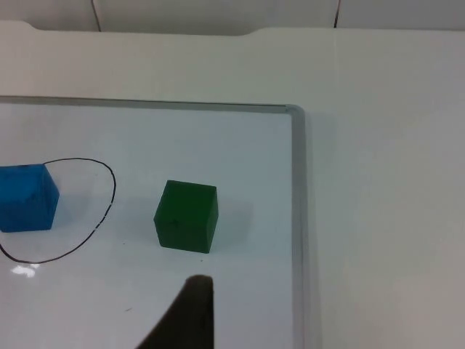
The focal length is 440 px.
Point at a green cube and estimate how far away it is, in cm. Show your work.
Position in the image: (186, 214)
Endpoints: (181, 248), (190, 183)
Size in pixels = √((190 - 181)² + (248 - 183)²) = 66 px
Actual size ≈ 6.4 cm
Distance from the camera = focal length × actual size / size in pixels = 440 × 6.4 / 66 = 42.7 cm
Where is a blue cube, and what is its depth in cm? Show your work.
Position in the image: (30, 194)
Endpoints: (29, 165), (29, 230)
Size in pixels = 230 - 165 = 65 px
Actual size ≈ 6.5 cm
Distance from the camera = focal length × actual size / size in pixels = 440 × 6.5 / 65 = 44.0 cm
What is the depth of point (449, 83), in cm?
60.3
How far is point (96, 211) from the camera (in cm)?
47.0
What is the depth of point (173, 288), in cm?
40.7
